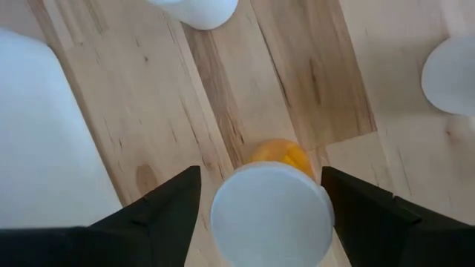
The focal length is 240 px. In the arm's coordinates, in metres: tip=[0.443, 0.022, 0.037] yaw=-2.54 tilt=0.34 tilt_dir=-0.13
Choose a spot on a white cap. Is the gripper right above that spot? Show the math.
White cap: at (272, 217)
Where the gripper would land: (264, 175)
Gap right in the picture ~ 0.008 m
Gap up in the picture ~ -0.006 m
Picture right, in the arm's axes = (cos(yaw), sin(yaw)) = (cos(-2.54), sin(-2.54)) = (-0.824, -0.566)
Picture up, in the arm's axes = (-sin(yaw), cos(yaw)) = (0.566, -0.824)
Move = gap right * picture right + gap up * picture up = 0.008 * (-0.824, -0.566) + (-0.006) * (0.566, -0.824) = (-0.010, 0.000) m
Target = tip + move = (0.443, 0.022) + (-0.010, 0.000) = (0.433, 0.022) m
Length of the move = sqrt((-0.010)**2 + 0.000**2) = 0.010 m
Lined up (within 0.02 m)? 0.010 < 0.02, so yes
